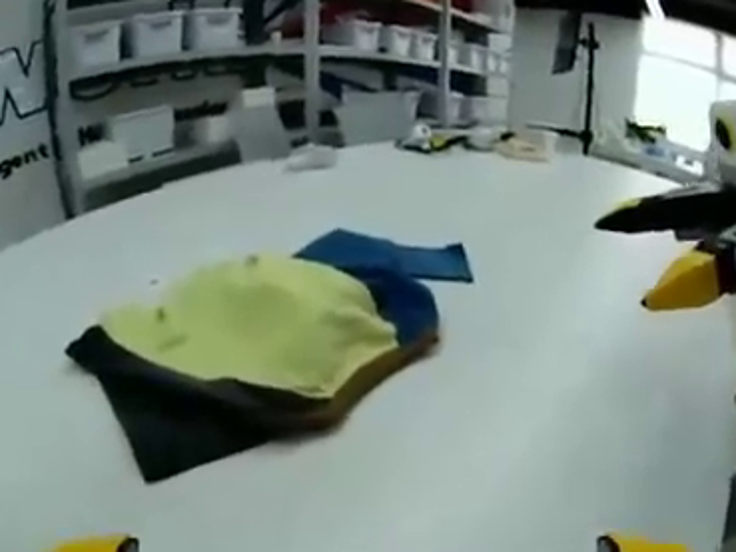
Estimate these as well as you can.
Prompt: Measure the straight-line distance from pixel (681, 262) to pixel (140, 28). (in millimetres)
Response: 2350

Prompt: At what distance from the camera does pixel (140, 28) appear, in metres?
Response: 1.659

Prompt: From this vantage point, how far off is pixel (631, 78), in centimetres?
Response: 414.1

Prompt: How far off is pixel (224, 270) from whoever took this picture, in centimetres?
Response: 39.3

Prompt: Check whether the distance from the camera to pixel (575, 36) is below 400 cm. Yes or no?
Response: yes

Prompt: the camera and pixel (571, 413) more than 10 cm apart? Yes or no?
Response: yes

